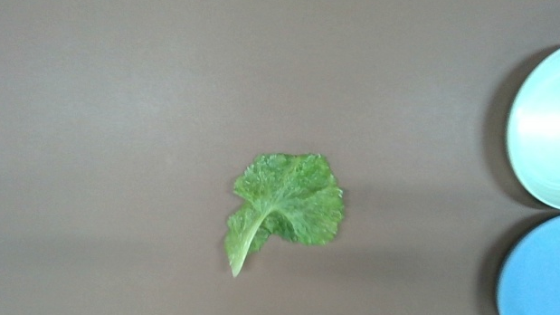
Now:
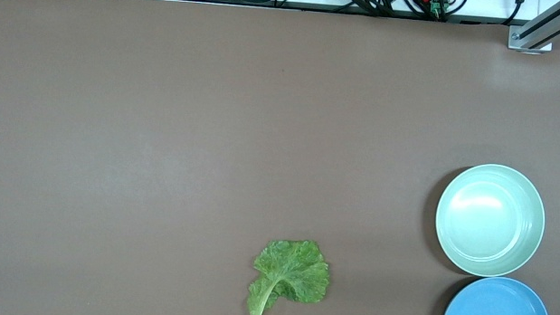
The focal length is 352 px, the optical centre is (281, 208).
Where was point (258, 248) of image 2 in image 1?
[240, 164]
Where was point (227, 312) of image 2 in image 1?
[197, 255]
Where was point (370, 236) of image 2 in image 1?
[406, 150]
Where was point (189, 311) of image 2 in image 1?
[143, 253]
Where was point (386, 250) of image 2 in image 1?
[428, 171]
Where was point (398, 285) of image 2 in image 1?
[441, 222]
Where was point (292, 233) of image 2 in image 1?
[291, 142]
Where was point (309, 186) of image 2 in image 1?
[319, 71]
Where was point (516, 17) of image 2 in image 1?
out of view
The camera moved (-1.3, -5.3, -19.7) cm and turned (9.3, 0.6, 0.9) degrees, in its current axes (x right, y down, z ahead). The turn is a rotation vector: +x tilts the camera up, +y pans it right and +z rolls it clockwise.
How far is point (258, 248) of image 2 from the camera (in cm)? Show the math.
Match in image 1: (240, 164)
Lens distortion: small
With the camera's turn undone = (240, 164) rotated by (-9.3, -0.6, -0.9) degrees = (236, 222)
Disparity in y = 222 − 248 = -26 px
Pixels from centre = 222 − 208 = 14 px
Depth = (focal length × move down − pixels from centre × move ahead) ÷ disparity = (352 × (-5.3) − 14 × (-19.7)) ÷ (-26) = (-1865.6 − (-275.8)) ÷ (-26) = -1589.8 ÷ (-26) = 61.1 cm
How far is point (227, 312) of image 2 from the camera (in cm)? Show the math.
Match in image 1: (197, 255)
Lens distortion: small
With the camera's turn undone = (197, 255) rotated by (-9.3, -0.6, -0.9) degrees = (191, 317)
Disparity in x = 191 − 227 = -36 px
Pixels from centre = 191 − 281 = -90 px
Depth = (focal length × move right − pixels from centre × move ahead) ÷ disparity = (352 × (-1.3) − (-90) × (-19.7)) ÷ (-36) = (-457.6 − 1773) ÷ (-36) = -2230.6 ÷ (-36) = 62.0 cm
